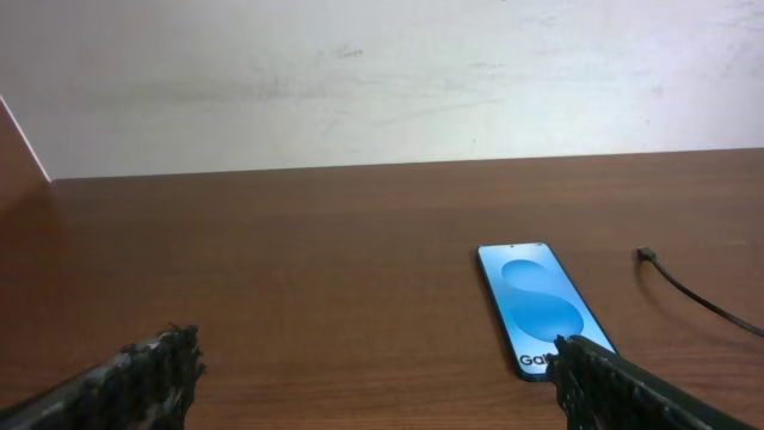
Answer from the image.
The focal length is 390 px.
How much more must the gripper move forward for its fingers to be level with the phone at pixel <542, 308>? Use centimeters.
18.7cm

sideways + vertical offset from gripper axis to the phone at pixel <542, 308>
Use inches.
Right: 5.3in, then down: 5.5in

